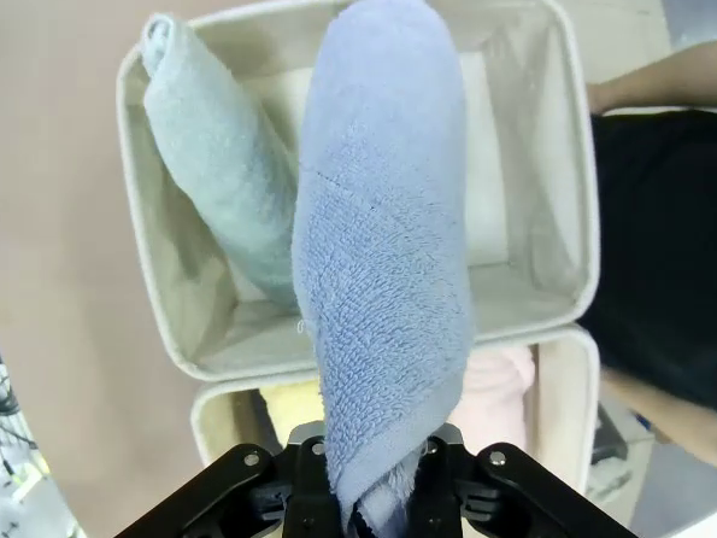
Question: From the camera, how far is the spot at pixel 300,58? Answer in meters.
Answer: About 0.319 meters

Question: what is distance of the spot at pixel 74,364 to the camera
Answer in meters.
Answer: About 0.402 meters

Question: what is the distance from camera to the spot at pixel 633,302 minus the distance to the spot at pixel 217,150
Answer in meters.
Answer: About 0.157 meters

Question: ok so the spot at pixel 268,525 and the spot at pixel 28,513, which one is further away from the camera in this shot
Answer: The spot at pixel 28,513

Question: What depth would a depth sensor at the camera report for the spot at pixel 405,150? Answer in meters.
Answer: About 0.125 meters

